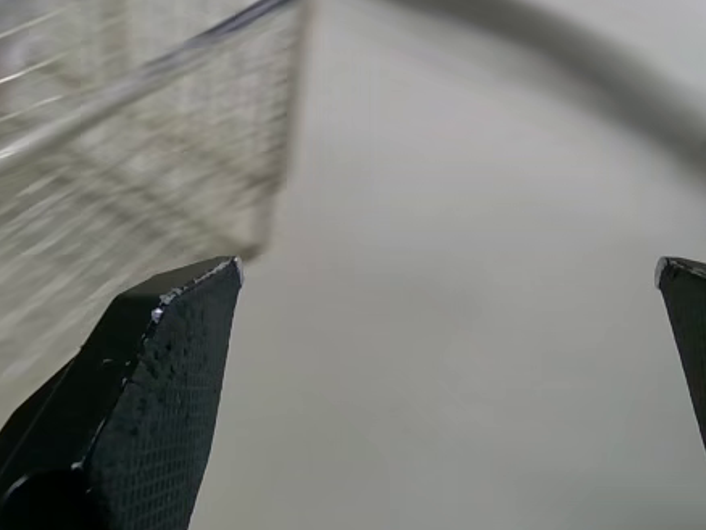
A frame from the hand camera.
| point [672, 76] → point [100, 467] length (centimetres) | 41.0 |
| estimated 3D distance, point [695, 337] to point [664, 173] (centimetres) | 24.9 |
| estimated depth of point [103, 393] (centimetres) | 6.3 |
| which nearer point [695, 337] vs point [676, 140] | point [695, 337] |
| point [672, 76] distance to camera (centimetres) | 37.7 |
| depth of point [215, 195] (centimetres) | 23.2 |
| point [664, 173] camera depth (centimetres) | 30.7 |
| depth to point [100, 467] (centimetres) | 6.0 |
